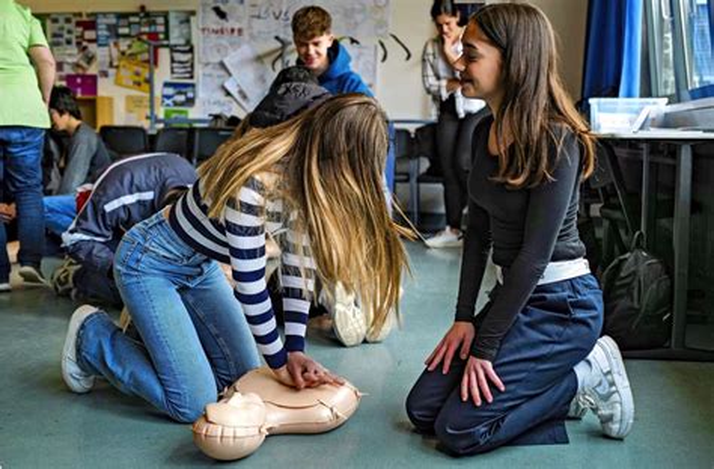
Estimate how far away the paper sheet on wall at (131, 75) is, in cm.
614.8
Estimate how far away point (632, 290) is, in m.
2.389
